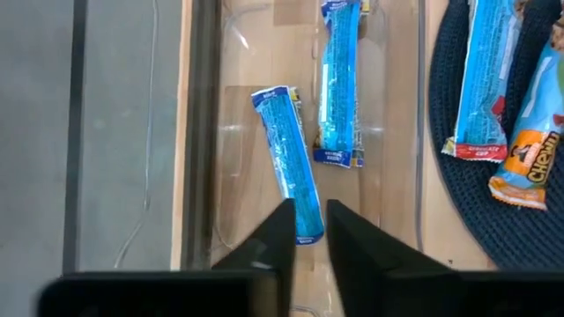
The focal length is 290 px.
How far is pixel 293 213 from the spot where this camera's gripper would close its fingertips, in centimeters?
1.7

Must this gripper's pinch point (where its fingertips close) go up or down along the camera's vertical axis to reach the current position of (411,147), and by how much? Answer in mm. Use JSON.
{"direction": "up", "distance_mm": 30}

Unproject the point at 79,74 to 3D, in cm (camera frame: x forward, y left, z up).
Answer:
(136.0, 98.7, 41.8)

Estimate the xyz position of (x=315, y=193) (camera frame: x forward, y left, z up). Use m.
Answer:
(0.220, -0.023, -0.025)

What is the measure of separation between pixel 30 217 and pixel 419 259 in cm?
187.4

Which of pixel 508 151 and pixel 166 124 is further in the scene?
pixel 166 124

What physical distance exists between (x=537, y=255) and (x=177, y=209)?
28.5 cm

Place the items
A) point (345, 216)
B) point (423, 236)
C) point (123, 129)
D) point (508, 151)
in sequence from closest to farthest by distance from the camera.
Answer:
1. point (345, 216)
2. point (508, 151)
3. point (423, 236)
4. point (123, 129)

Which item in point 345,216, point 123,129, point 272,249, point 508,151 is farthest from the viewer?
point 123,129

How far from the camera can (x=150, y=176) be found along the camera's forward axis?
1.247 metres

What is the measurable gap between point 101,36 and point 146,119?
48.4 cm

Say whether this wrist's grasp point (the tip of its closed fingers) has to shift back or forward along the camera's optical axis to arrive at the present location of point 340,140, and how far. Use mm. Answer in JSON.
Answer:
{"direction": "forward", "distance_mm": 112}

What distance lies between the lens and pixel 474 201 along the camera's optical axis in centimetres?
21.4

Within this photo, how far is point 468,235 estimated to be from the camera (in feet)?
0.711

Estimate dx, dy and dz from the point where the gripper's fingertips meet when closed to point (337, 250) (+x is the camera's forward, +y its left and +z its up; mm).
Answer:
(-23, -6, -8)

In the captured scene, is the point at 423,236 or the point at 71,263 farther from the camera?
the point at 71,263

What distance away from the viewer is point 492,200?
0.211m

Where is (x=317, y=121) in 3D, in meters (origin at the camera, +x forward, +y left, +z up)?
(0.244, -0.028, 0.033)

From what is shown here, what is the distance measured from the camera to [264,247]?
6.7 centimetres

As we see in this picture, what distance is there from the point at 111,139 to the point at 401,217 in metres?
1.404

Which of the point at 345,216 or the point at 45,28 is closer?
the point at 345,216

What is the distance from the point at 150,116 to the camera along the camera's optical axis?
1.259 m

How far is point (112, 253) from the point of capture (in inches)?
50.48

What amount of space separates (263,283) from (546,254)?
0.842 ft

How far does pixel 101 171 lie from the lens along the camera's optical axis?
1309 mm

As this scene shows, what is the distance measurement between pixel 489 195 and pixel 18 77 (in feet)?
6.558

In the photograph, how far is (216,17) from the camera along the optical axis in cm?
26.5
